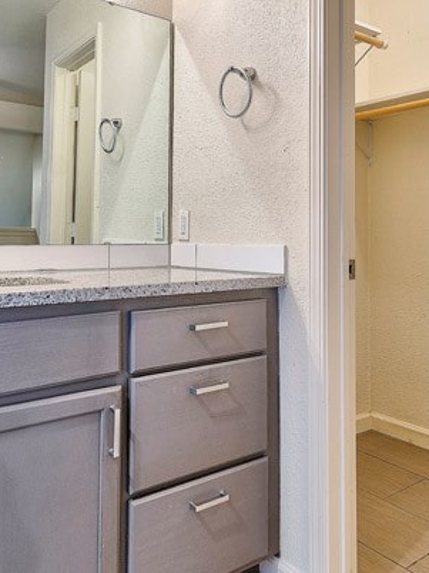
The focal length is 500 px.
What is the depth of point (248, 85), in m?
1.637
